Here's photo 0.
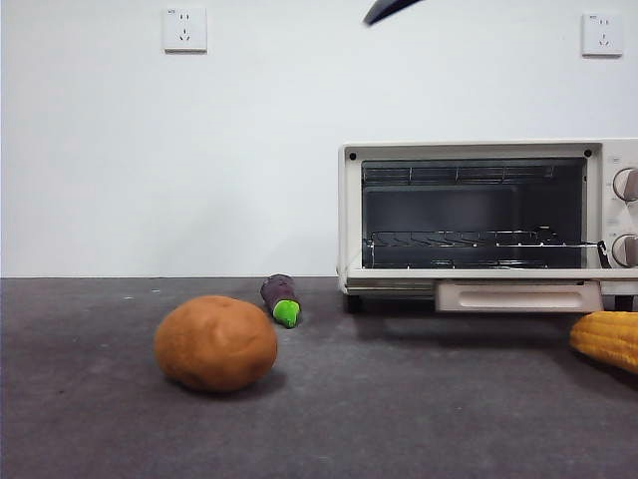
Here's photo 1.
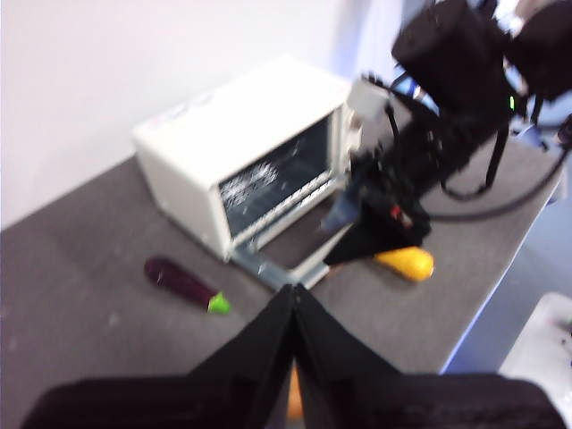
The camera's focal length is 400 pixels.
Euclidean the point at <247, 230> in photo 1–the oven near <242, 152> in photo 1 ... 154 mm.
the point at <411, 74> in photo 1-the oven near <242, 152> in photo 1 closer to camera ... The point at <411, 74> in photo 1.
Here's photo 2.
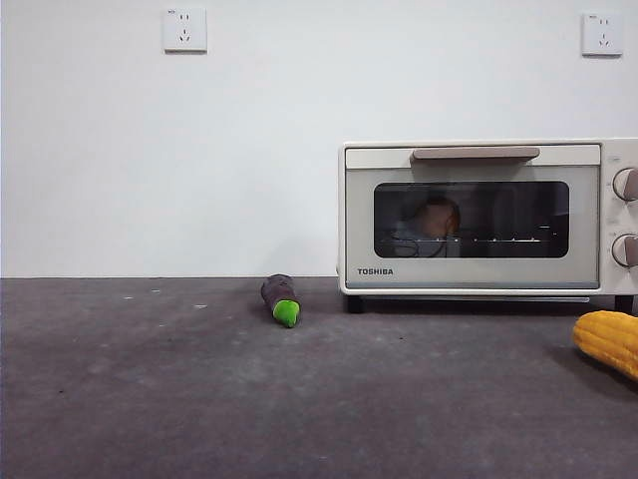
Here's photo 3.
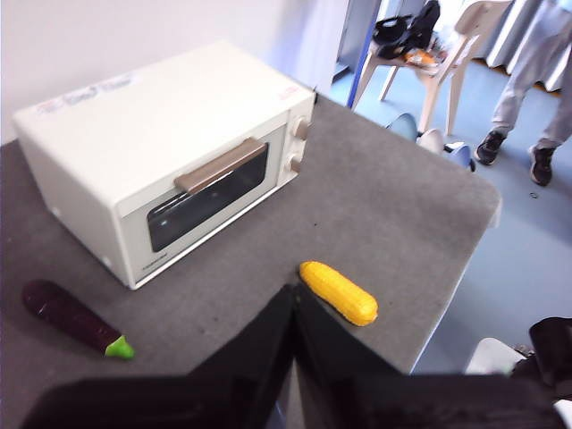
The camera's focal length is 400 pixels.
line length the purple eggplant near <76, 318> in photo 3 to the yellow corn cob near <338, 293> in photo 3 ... 344 mm.
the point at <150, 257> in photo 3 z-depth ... 542 mm.
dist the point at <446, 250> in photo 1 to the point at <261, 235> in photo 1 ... 324 mm.
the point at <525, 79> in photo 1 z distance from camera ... 314 mm.
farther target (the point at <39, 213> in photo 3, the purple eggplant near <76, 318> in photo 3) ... The point at <39, 213> in photo 3.
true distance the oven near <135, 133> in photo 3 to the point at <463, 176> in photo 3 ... 669 mm.
